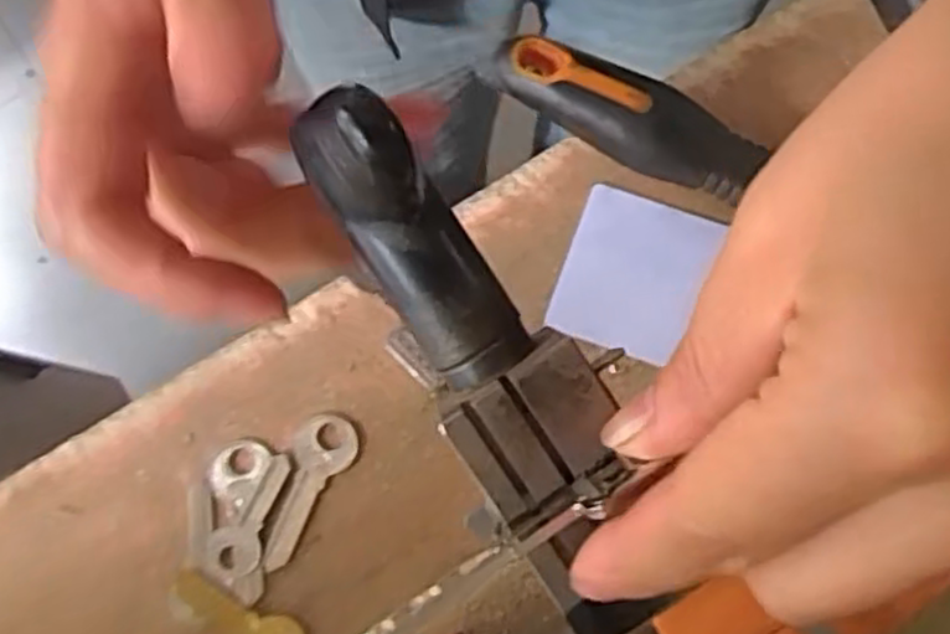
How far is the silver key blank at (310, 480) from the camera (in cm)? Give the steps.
Edge pixels: (356, 425), (262, 567)
Actual size ≈ 5.5 cm
Size in pixels = √((356 - 262)² + (567 - 425)²) = 170 px
Focal length ≈ 920 px
Distance = focal length × actual size / size in pixels = 920 × 5.5 / 170 = 29.8 cm
